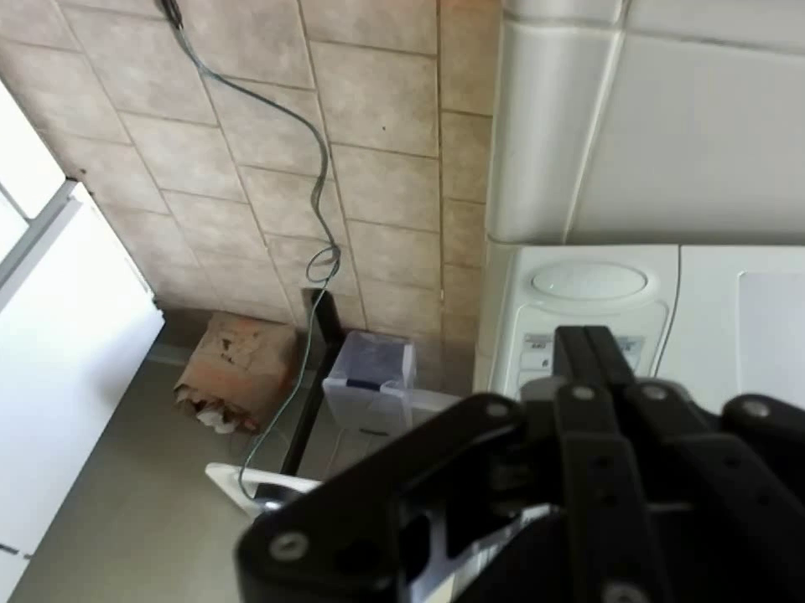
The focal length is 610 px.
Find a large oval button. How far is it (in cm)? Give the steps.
Pixel: (576, 279)
Opposite edges: (532, 280), (646, 280)
Span in pixels = 646 - 532 = 114 px
Real span ≈ 6.4 cm
Distance = focal length × real span / span in pixels = 610 × 6.4 / 114 = 34.2 cm
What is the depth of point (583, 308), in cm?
33.9
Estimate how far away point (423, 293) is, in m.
2.154
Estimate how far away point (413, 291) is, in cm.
215.6
